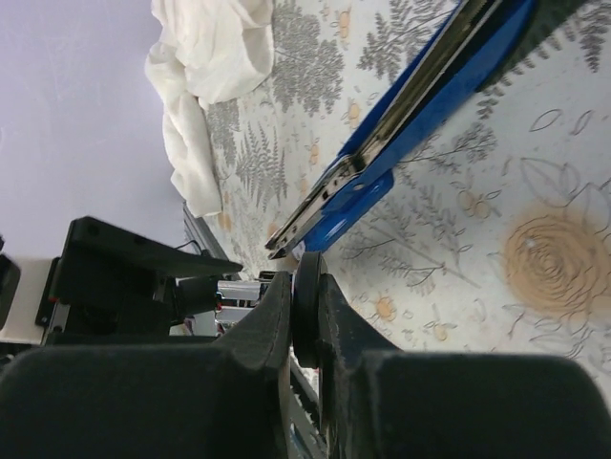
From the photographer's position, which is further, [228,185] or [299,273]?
[228,185]

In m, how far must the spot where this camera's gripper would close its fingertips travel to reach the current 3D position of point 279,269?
0.261

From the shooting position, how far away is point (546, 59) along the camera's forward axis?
5.53 inches

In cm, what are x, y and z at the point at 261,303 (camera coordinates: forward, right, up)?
(10.5, -1.3, -2.0)

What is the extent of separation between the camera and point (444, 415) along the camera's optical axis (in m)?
0.030

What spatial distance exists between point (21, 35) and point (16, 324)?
1.968ft

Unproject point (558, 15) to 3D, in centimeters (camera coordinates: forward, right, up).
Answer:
(13.5, 9.1, 7.9)

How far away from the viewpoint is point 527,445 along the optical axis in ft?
0.094

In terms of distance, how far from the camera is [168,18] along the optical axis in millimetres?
528

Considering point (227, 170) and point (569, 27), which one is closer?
point (569, 27)

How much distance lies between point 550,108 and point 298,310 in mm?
124

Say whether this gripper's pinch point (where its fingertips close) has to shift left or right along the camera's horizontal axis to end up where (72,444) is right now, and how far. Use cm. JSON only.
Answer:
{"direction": "left", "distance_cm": 1.8}

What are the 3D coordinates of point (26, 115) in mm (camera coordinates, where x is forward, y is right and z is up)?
(663, -507, 213)

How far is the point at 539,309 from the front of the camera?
156 mm

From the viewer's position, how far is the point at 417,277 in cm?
22.0

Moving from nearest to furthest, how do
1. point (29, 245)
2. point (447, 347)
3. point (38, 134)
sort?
1. point (447, 347)
2. point (38, 134)
3. point (29, 245)

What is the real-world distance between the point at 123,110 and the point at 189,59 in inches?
13.28

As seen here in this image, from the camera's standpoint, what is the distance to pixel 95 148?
740 mm

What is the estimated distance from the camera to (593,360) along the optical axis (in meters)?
0.141

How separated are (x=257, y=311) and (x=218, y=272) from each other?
0.217m

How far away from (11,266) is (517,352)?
0.302 metres

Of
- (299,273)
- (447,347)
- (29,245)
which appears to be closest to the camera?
(299,273)

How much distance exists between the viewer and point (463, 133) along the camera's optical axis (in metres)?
0.178

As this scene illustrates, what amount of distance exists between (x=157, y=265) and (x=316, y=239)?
0.132 m

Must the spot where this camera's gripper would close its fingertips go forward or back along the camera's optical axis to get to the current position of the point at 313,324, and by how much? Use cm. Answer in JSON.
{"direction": "back", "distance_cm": 5.9}

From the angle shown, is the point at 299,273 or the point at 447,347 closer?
the point at 299,273

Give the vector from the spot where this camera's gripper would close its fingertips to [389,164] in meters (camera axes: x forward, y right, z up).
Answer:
(0.057, 0.045, 0.057)
